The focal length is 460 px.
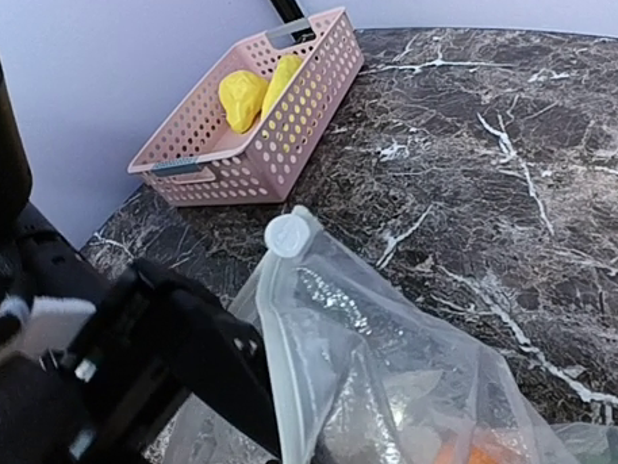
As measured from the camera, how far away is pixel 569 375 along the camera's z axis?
9.11 inches

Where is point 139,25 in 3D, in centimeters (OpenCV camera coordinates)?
(-27.1, -33.8, 66.8)

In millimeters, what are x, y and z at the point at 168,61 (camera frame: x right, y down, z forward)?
(-233, -287, 717)

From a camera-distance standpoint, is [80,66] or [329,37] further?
[80,66]

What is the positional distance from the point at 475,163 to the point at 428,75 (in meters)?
0.181

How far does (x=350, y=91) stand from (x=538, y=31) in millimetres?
250

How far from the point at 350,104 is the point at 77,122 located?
1.392 ft

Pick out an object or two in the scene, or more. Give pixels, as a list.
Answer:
- white zip strip (286, 351)
- basket (261, 121)
- slider (287, 234)

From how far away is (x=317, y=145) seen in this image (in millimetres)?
520

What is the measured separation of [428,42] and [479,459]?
531 millimetres

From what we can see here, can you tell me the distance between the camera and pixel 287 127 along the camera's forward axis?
1.534 feet

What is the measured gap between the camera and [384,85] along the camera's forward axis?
54.0cm

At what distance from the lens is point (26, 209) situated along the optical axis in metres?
0.175

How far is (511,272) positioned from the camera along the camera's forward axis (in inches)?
11.69

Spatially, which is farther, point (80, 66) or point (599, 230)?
point (80, 66)

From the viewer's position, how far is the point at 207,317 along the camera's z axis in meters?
0.132

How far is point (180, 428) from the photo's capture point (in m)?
0.340

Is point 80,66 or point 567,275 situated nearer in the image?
point 567,275
